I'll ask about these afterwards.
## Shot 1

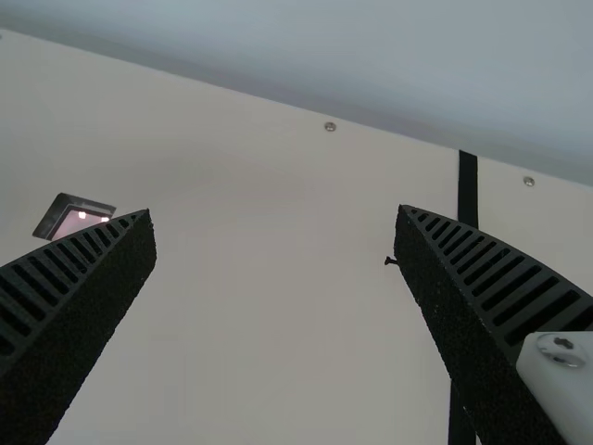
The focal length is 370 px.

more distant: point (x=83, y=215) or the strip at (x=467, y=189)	The strip at (x=467, y=189)
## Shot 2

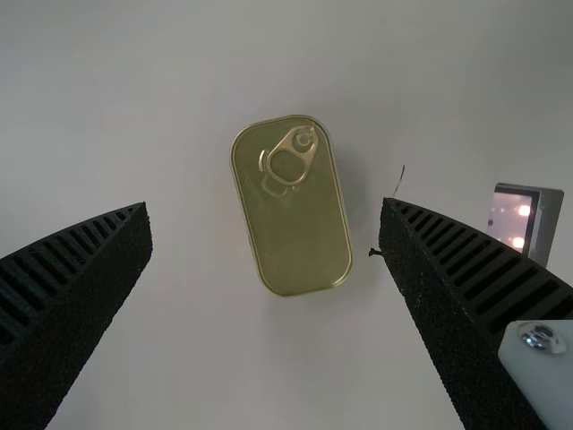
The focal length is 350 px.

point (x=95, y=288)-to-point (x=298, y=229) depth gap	0.113 meters
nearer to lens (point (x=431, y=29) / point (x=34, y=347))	Point (x=34, y=347)
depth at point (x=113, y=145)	0.237 meters
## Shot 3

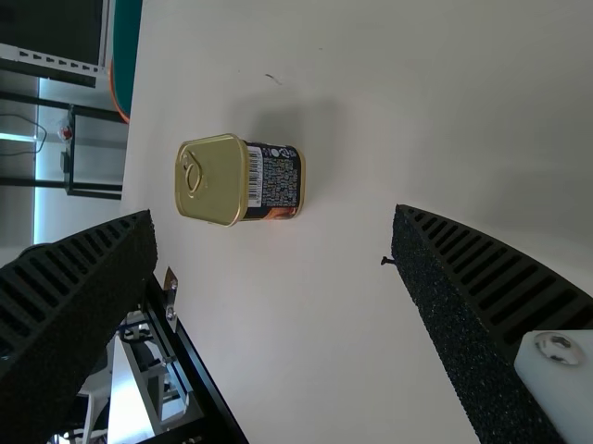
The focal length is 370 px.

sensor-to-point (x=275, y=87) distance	0.270 meters
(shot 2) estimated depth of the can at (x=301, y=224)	0.201 meters
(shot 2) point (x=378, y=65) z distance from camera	0.233 meters
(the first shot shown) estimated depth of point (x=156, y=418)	0.290 meters
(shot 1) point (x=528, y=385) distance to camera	0.059 meters
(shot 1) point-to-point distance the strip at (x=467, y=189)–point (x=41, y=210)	0.470 meters
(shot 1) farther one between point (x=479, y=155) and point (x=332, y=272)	Point (x=479, y=155)
